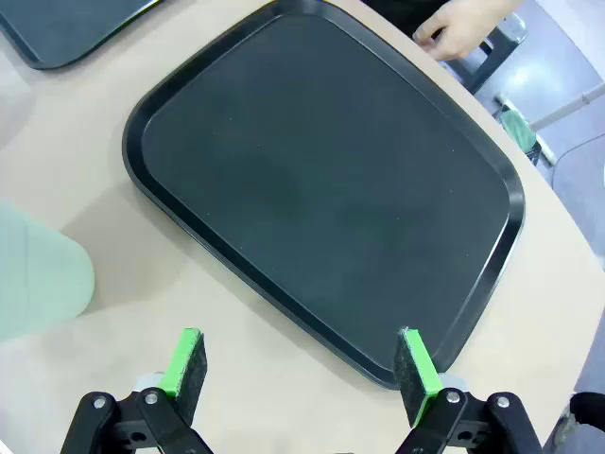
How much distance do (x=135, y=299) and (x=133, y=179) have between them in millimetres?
92

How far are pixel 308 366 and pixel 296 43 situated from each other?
0.29 metres

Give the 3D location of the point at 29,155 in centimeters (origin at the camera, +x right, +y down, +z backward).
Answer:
(-24.8, -7.2, -23.4)

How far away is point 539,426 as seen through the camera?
0.30 m

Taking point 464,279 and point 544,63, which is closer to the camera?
point 464,279

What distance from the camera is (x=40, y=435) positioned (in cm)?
20.0

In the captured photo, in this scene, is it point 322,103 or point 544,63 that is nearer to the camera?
point 322,103

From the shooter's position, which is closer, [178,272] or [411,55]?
[178,272]

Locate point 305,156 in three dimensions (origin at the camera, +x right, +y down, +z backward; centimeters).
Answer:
(0.2, -6.6, -28.2)

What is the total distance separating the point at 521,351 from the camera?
308 millimetres

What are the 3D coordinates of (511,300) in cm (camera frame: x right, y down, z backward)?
(22.1, 6.9, -31.3)

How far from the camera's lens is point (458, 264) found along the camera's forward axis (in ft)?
0.98

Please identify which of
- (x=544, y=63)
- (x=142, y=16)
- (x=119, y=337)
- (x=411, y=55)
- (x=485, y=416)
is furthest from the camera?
(x=544, y=63)

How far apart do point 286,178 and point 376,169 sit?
0.08m

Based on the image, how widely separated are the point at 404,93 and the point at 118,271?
0.31 m

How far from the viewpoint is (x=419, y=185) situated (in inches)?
11.88

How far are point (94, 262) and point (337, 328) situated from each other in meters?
0.20

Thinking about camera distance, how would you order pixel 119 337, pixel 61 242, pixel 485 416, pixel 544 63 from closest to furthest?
pixel 485 416 → pixel 61 242 → pixel 119 337 → pixel 544 63

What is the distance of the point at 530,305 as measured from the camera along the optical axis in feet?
1.04

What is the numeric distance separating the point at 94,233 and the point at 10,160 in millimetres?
124

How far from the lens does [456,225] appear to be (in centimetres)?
30.4

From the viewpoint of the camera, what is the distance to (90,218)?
0.24 metres

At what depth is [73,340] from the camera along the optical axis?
224 mm
